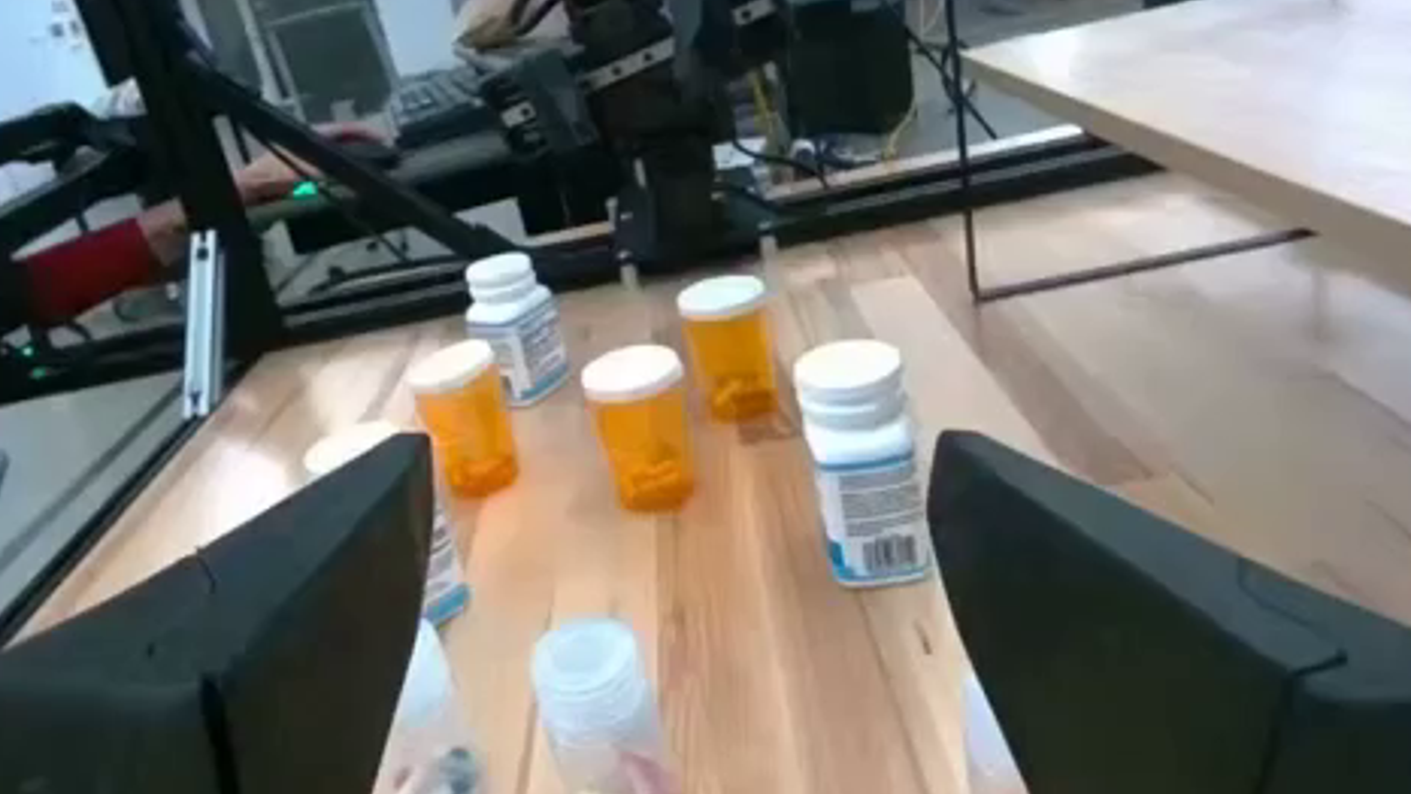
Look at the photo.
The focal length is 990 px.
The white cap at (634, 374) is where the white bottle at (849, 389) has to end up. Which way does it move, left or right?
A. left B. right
A. left
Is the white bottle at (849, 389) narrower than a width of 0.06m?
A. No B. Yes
B. Yes
